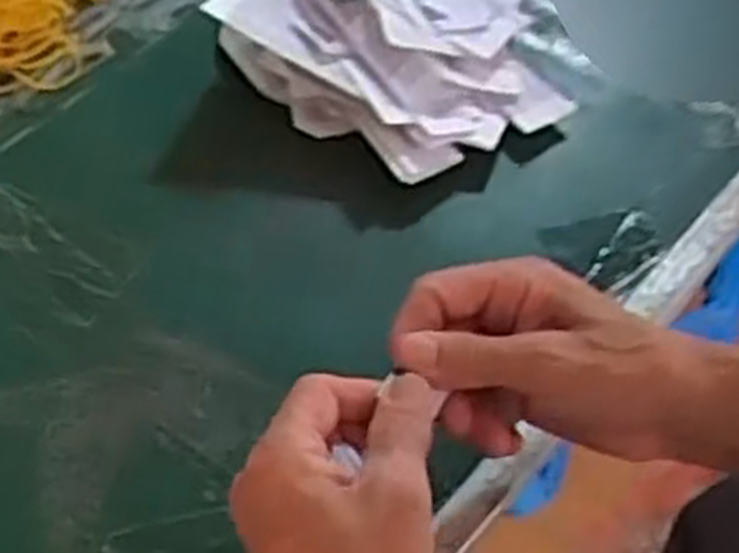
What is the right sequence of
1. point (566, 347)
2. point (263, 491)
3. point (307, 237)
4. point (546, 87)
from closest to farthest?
1. point (263, 491)
2. point (566, 347)
3. point (307, 237)
4. point (546, 87)

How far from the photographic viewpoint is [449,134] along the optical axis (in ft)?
2.189

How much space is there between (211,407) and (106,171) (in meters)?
0.178

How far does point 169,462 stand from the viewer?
552 millimetres

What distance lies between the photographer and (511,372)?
0.473 metres

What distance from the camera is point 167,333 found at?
59.3 cm

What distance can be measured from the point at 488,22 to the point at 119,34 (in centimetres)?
23.8

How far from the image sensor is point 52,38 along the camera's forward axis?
28.61 inches

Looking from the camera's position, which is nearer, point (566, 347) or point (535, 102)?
point (566, 347)

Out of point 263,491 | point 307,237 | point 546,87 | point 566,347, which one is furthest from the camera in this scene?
point 546,87

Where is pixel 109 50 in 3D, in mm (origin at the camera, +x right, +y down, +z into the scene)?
(-171, -149, 740)

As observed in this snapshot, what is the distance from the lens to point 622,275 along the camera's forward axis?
0.632 m

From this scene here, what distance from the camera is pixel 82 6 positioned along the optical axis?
764mm

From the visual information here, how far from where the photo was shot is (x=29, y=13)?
71.5 centimetres

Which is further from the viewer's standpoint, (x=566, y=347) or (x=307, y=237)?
(x=307, y=237)

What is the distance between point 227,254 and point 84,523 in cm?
17.6

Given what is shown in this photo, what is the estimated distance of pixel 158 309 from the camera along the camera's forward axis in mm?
602

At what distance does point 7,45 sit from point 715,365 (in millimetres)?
474

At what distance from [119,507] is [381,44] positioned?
315 mm

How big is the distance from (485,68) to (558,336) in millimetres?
264

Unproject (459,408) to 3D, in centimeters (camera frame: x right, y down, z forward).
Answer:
(3.7, 5.6, 48.3)

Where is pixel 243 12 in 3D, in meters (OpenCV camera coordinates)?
(-0.077, -0.158, 0.687)
